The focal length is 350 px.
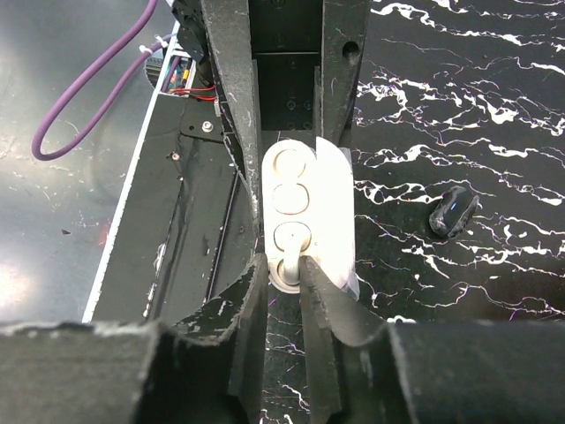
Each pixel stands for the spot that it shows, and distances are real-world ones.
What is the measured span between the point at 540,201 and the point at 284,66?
1.386ft

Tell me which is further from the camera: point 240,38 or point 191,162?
point 191,162

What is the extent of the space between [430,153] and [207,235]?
0.991ft

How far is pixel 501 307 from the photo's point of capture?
408 millimetres

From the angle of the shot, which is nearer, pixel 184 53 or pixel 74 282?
pixel 74 282

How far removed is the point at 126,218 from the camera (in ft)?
1.337

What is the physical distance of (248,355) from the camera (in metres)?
0.067

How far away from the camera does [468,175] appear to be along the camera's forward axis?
0.443 metres

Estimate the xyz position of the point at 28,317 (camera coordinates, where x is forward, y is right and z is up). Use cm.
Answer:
(38.0, -28.6, -11.3)

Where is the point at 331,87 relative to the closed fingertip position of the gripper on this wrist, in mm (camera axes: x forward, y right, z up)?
(2, 22, 75)

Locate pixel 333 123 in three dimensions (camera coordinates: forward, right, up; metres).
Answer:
(0.152, 0.021, 0.041)

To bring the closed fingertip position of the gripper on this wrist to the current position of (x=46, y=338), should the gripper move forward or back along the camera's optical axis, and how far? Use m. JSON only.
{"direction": "back", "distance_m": 0.116}

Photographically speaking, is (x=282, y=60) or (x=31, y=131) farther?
(x=31, y=131)

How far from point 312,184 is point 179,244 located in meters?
0.297

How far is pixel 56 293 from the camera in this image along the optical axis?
15.23 inches

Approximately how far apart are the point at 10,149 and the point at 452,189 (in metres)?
0.546

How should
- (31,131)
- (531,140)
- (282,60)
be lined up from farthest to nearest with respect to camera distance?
1. (531,140)
2. (31,131)
3. (282,60)

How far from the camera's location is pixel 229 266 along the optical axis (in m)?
0.407

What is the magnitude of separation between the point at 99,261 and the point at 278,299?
0.694ft

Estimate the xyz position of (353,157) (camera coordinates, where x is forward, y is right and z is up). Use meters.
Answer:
(0.441, 0.086, 0.074)

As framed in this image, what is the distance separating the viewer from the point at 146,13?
14.81 inches

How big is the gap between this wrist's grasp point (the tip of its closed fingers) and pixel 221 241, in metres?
0.272

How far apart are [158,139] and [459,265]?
0.401 meters

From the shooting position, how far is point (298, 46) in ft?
0.565

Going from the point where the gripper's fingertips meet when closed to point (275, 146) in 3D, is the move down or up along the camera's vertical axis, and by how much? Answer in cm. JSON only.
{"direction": "up", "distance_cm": 4.9}

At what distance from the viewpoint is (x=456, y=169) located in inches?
17.48

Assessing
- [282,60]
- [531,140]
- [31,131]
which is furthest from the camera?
[531,140]
